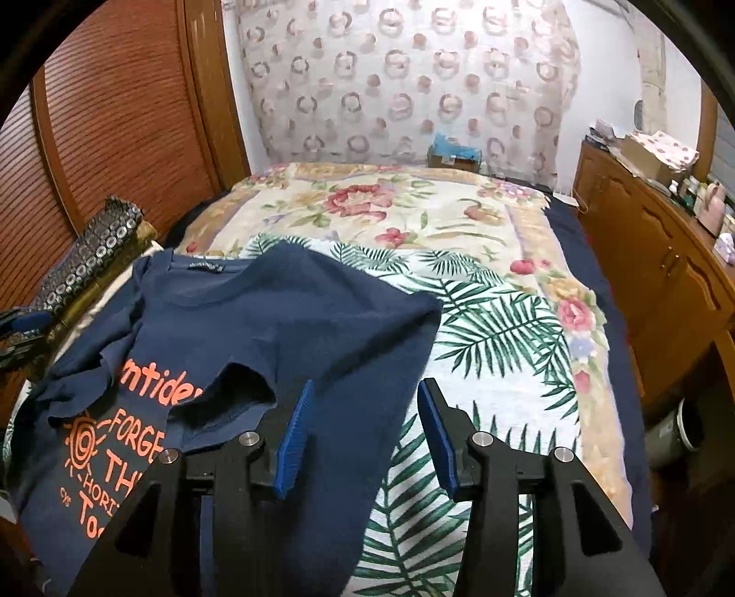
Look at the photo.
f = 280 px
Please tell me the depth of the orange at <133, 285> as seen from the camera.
I can't see the orange here.
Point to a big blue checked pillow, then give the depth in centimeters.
This image doesn't seem to have a big blue checked pillow in it.
